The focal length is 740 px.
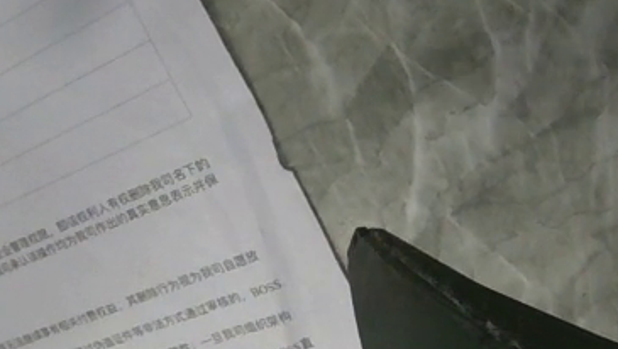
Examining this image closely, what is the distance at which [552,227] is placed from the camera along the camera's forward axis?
7.65 inches

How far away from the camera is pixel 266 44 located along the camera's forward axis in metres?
0.185

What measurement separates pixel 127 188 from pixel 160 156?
1.4 cm

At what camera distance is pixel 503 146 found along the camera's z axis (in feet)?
0.618

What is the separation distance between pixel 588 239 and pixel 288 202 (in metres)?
0.073

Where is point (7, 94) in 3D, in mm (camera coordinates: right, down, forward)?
(-85, -23, 196)

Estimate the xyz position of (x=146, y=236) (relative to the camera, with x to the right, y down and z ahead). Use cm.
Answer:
(-4.7, 1.8, 20.7)

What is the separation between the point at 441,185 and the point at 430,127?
0.050 ft

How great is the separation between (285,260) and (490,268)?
0.172ft

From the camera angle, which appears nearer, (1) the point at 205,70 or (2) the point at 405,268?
(2) the point at 405,268

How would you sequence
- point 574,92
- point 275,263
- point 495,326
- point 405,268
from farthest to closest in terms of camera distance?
point 275,263 → point 574,92 → point 405,268 → point 495,326

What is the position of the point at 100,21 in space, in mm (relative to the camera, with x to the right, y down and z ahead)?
(-55, -40, 186)

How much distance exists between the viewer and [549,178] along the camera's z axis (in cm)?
19.0

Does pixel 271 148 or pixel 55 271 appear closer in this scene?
pixel 271 148

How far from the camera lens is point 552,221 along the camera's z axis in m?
0.194

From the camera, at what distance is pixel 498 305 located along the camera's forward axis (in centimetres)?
10.6

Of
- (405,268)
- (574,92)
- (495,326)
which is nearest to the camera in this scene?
(495,326)

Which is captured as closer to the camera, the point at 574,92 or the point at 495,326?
the point at 495,326

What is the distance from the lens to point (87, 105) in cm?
19.5

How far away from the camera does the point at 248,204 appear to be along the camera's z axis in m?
0.200

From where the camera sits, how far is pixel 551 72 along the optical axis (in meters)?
0.181

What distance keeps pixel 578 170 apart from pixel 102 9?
0.124m

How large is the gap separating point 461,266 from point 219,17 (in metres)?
0.089
